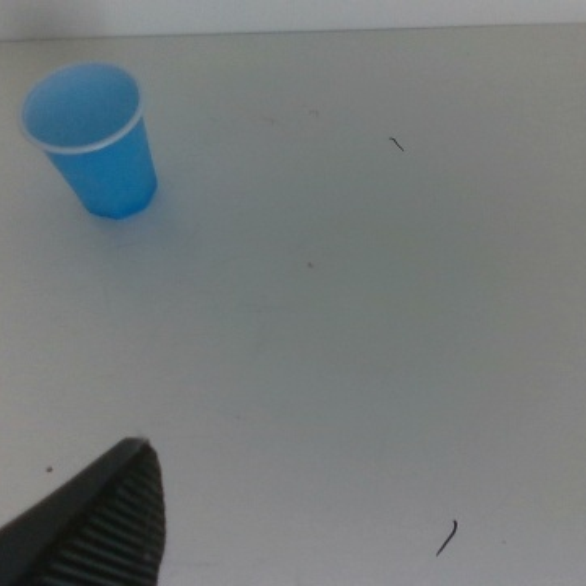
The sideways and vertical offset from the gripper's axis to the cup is 6.7 inches to the left and 0.8 inches up.
